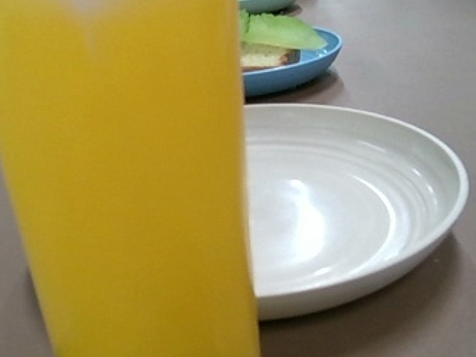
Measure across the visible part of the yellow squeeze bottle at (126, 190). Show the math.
Actual span ≈ 4.1 cm
Opposite edges: (11, 197), (244, 183)
Span in the image = sqrt((244 - 11)^2 + (197 - 183)^2) = 233 px
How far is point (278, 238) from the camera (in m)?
0.246
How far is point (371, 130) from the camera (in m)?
0.309
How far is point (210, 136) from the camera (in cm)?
9.1
